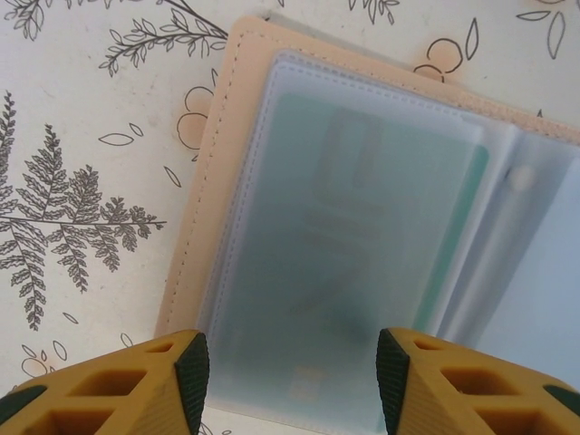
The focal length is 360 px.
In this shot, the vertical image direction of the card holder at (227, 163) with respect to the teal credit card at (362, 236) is up.
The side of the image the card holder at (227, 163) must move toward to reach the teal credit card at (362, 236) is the right.
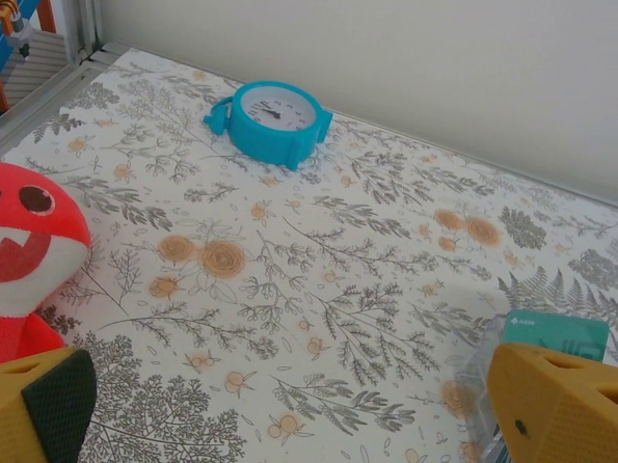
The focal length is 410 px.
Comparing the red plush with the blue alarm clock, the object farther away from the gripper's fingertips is the blue alarm clock.
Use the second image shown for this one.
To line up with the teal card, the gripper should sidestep right.
